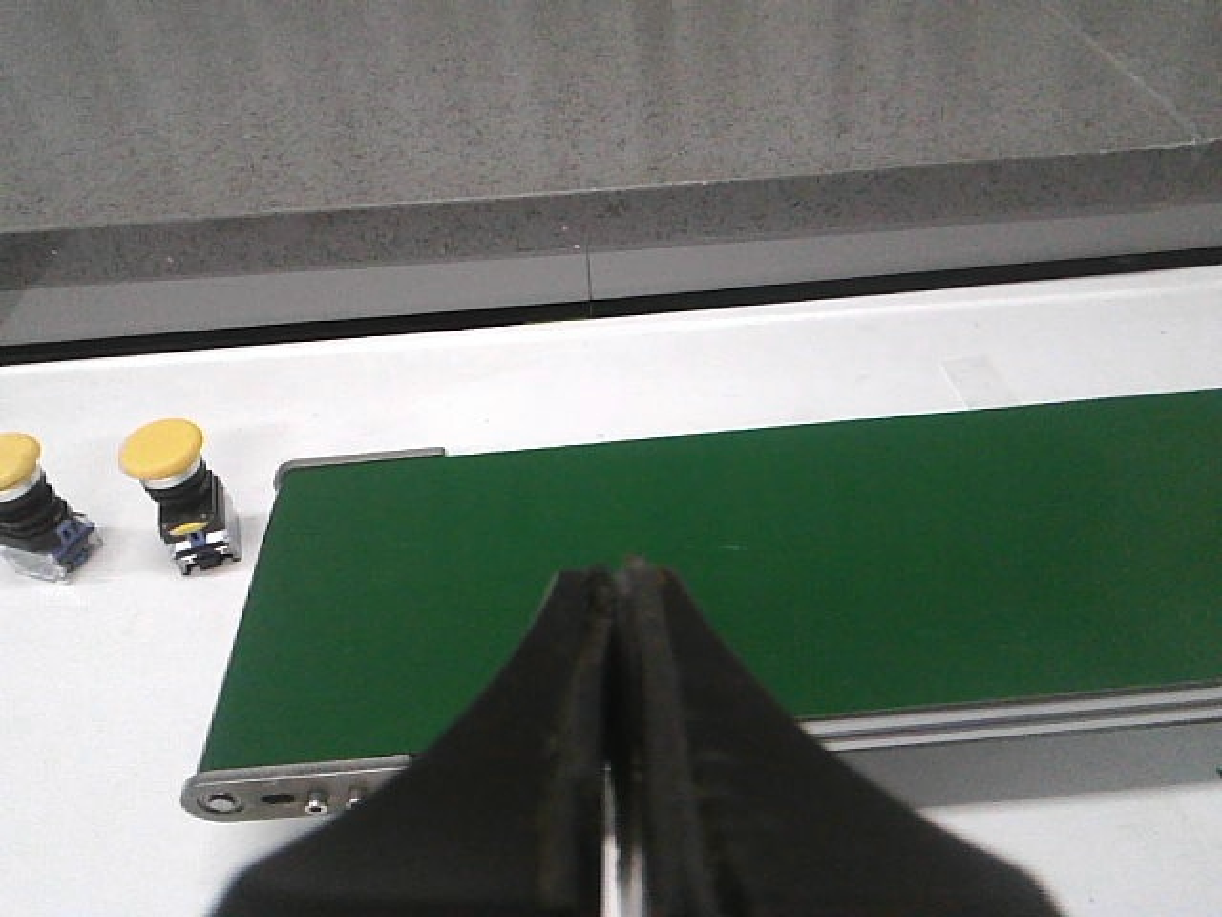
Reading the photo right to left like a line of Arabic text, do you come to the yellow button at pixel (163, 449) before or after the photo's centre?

after

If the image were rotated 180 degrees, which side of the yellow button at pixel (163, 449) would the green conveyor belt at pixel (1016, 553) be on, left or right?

left

